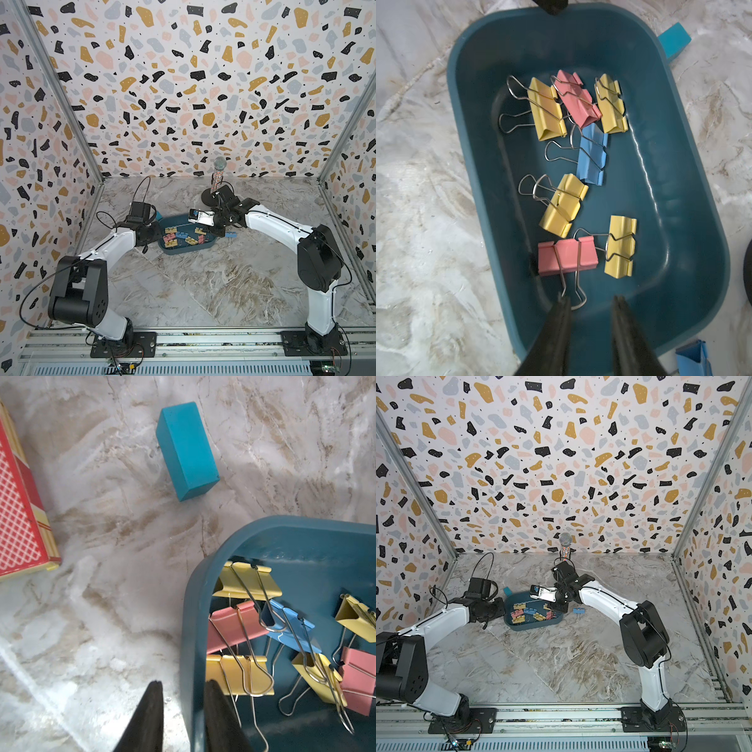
Only counting the approach direction, the pink clip at [569, 257] is forward of the fingertip plane by 7.8 centimetres.
Relative to the gripper, the pink clip at [569, 257] is on the left.
